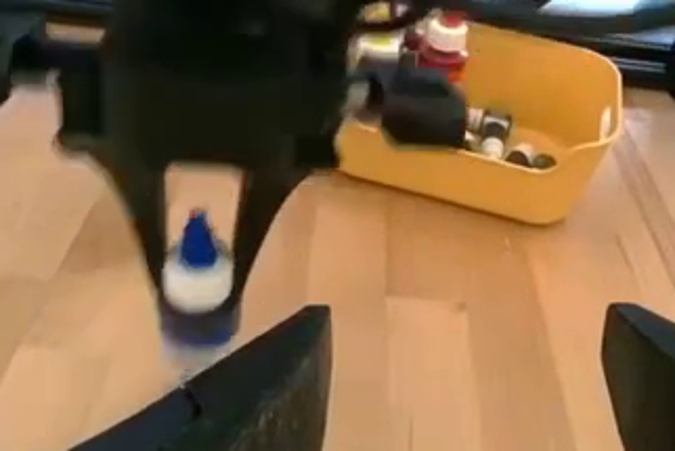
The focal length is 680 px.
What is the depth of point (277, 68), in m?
0.185
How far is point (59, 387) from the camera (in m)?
0.326
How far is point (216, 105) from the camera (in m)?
0.189
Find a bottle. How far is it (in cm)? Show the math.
Pixel: (198, 265)
Opposite edges: (162, 296), (229, 296)
Size in pixels = 229 - 162 = 67 px
Physical size: about 2.5 cm
Depth = focal length * physical size / size in pixels = 680 * 2.5 / 67 = 25.4 cm
